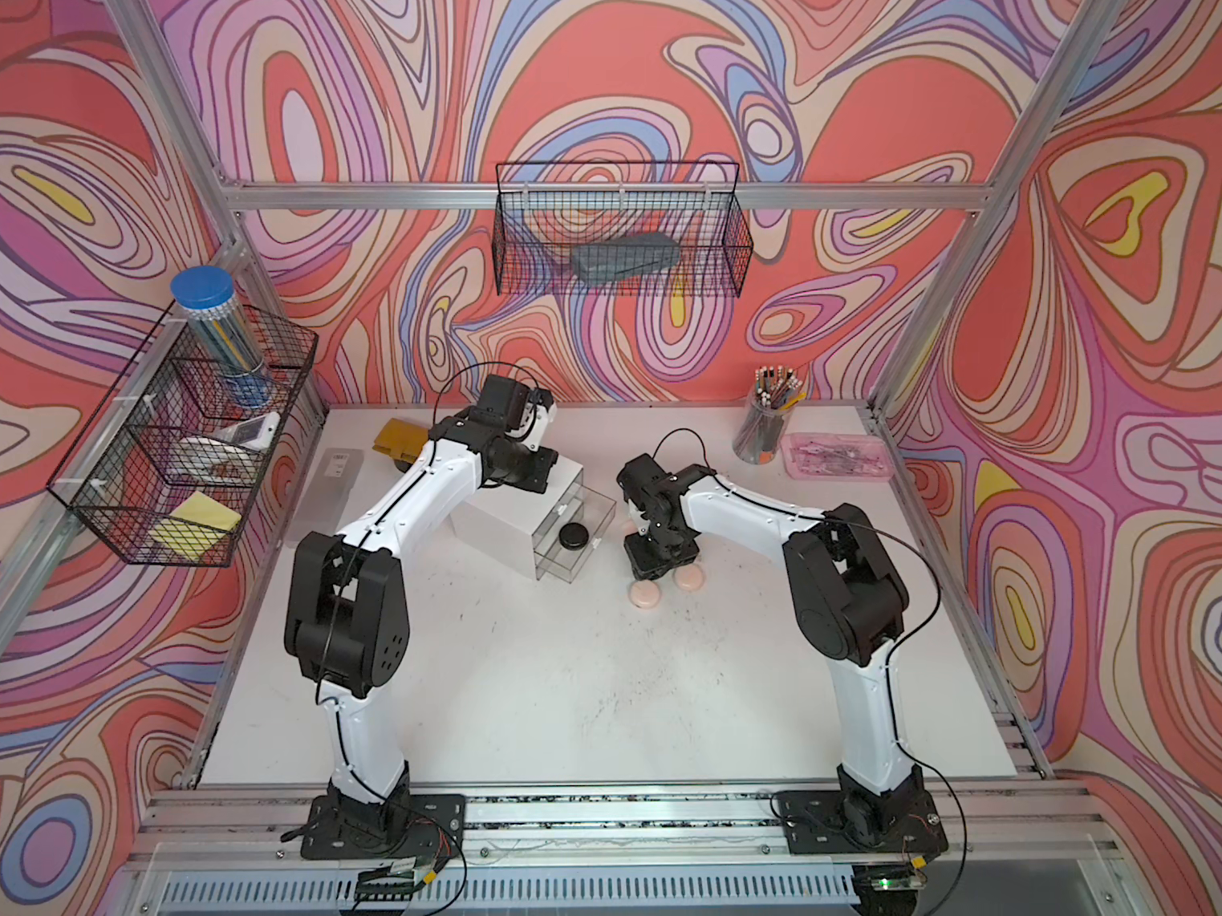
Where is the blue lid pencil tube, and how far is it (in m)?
(208, 297), 0.711 m
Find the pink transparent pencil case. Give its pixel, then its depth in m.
(809, 455), 1.139 m
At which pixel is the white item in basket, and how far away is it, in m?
(255, 433), 0.742 m
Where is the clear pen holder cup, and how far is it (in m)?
(762, 438), 1.101 m
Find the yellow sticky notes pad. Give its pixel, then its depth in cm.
(199, 524), 64.0 cm
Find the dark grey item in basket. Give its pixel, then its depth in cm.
(617, 255), 89.6 cm
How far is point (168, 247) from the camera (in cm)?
81.3
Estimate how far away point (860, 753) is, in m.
0.638
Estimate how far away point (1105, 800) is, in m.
0.748
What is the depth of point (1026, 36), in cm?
77.0
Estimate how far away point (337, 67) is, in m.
0.798
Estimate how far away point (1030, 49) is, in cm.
78.2
